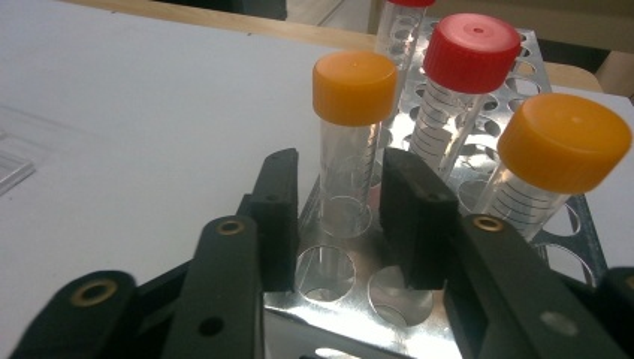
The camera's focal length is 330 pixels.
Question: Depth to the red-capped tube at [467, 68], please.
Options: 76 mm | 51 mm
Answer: 76 mm

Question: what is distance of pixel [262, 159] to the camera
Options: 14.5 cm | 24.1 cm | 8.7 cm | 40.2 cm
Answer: 24.1 cm

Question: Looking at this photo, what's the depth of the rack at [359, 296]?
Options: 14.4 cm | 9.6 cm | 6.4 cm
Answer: 9.6 cm

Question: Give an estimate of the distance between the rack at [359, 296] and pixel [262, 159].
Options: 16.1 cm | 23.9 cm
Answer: 16.1 cm

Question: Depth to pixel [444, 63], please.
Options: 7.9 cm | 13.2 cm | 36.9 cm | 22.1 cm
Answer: 7.9 cm

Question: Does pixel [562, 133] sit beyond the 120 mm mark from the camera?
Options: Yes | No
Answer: No

